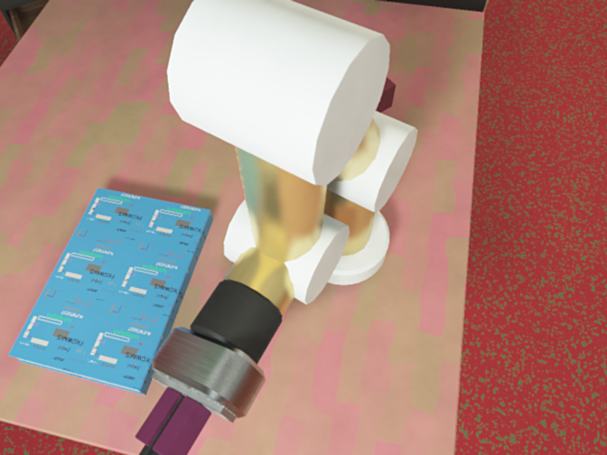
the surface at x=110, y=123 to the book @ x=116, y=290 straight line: 0.297 m.
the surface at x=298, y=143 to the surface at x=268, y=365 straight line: 0.382 m.
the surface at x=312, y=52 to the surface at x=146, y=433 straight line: 0.332 m.
